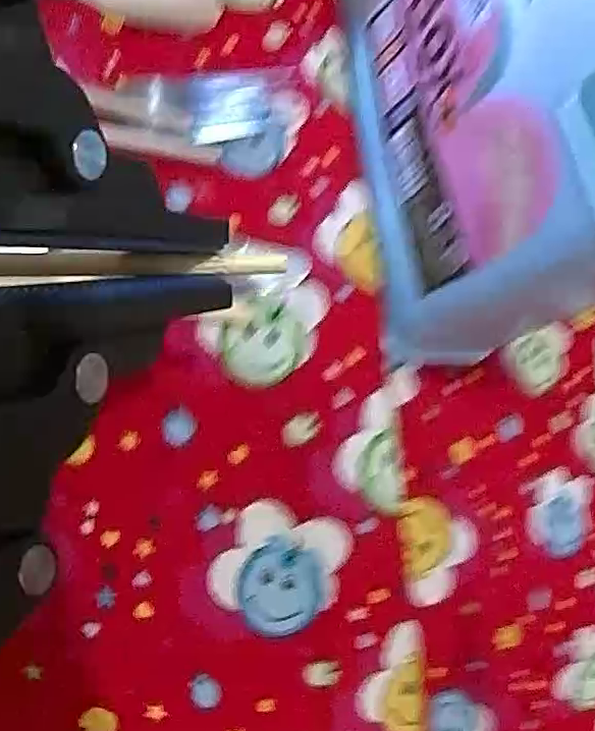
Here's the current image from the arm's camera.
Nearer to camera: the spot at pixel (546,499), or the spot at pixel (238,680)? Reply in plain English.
Of the spot at pixel (546,499) and the spot at pixel (238,680), nearest the camera position is the spot at pixel (238,680).

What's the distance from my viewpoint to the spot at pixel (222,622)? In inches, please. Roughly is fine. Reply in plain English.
The range from the camera to the spot at pixel (222,622) is 6 inches.

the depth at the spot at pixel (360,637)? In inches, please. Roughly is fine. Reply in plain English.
The spot at pixel (360,637) sits 7 inches from the camera.

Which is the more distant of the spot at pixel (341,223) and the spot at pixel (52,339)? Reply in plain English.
From the camera's viewpoint, the farther of the spot at pixel (341,223) and the spot at pixel (52,339) is the spot at pixel (341,223).

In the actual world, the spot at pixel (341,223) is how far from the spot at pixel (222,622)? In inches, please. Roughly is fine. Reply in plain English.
distance from the spot at pixel (341,223) to the spot at pixel (222,622) is roughly 5 inches

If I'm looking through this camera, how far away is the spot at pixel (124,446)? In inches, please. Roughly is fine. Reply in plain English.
In camera coordinates, the spot at pixel (124,446) has a depth of 6 inches.

